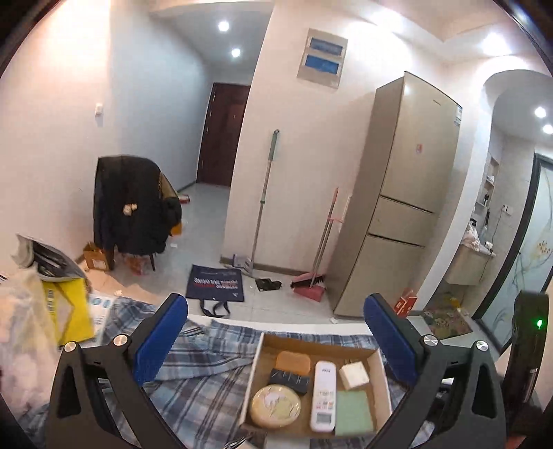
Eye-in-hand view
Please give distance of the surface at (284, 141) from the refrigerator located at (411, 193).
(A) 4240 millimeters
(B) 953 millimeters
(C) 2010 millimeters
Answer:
B
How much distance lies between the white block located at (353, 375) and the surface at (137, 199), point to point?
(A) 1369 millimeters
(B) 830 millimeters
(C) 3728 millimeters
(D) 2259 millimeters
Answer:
A
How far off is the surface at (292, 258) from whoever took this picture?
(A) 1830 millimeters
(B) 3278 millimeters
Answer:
A
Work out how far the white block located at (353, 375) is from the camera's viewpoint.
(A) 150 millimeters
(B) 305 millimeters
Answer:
B
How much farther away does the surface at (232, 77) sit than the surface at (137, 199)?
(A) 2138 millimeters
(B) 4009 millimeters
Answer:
A
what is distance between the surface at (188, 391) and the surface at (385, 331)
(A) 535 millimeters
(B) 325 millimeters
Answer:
B
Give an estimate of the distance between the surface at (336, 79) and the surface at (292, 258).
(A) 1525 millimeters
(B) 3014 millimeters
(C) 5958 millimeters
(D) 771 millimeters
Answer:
A
